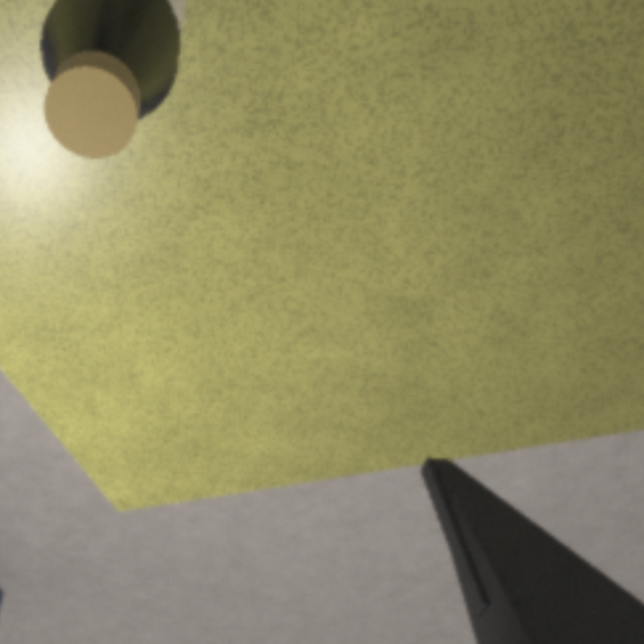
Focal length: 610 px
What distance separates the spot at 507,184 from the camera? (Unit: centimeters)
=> Somewhere near 43 cm.
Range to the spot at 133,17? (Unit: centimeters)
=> About 20 cm.
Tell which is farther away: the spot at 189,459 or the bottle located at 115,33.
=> The spot at 189,459, it's more distant.
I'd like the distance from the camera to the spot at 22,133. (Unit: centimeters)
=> I'd say 34 cm.
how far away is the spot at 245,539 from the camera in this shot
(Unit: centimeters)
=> Somewhere near 209 cm.
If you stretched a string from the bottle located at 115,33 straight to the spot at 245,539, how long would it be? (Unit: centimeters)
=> Somewhere around 209 cm.
